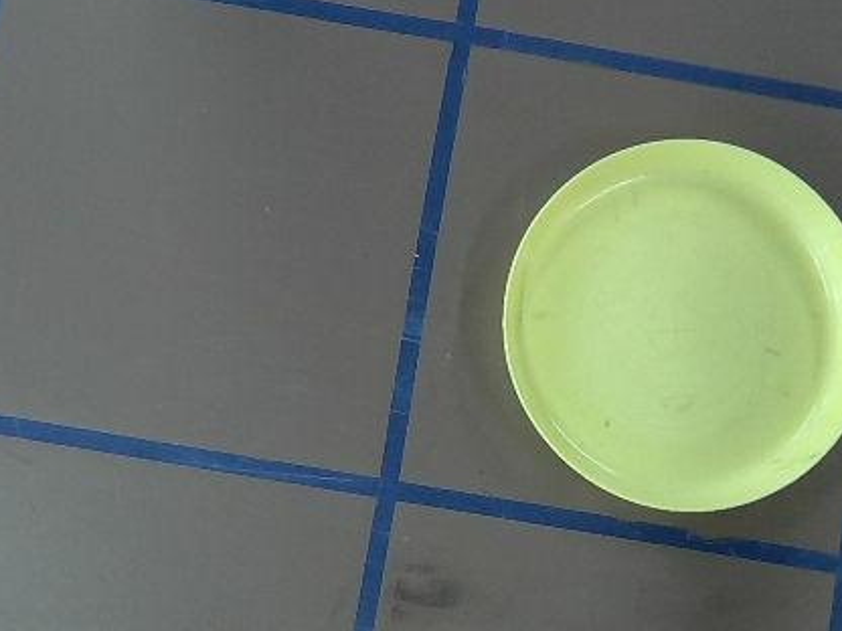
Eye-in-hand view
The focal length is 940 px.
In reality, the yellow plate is 184 millimetres wide.
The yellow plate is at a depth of 475 millimetres.
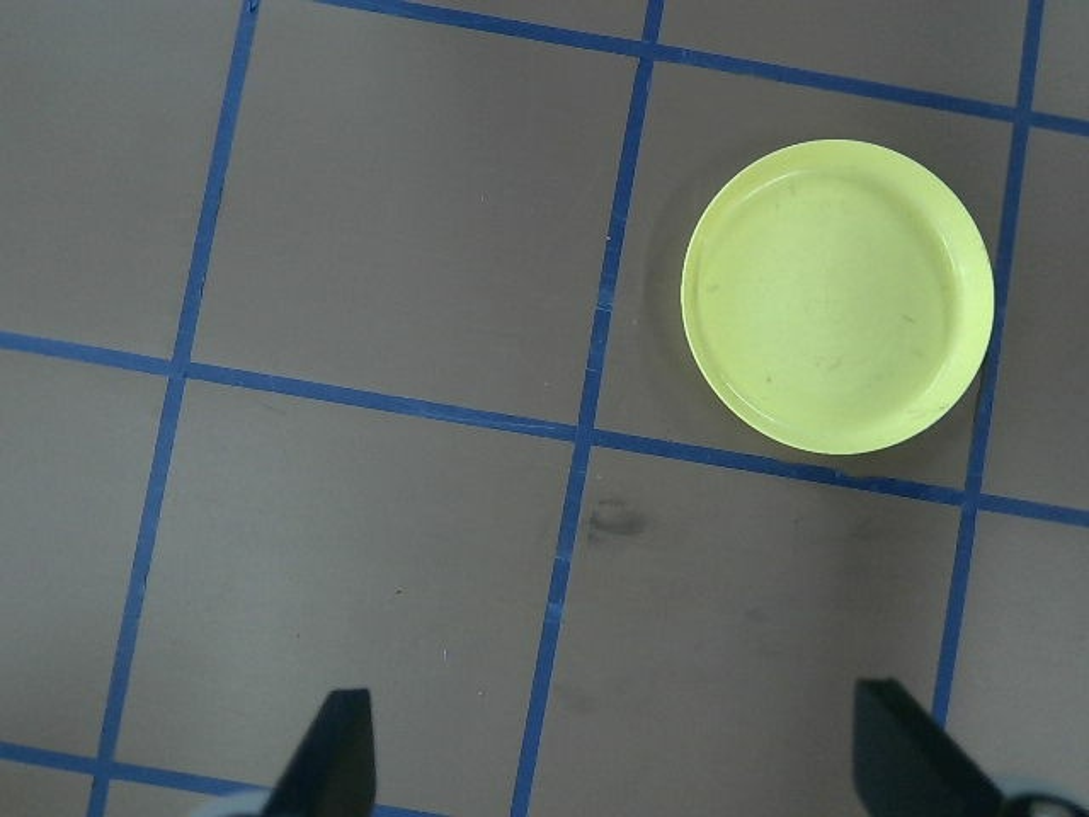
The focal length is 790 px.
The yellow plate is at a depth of 474 millimetres.
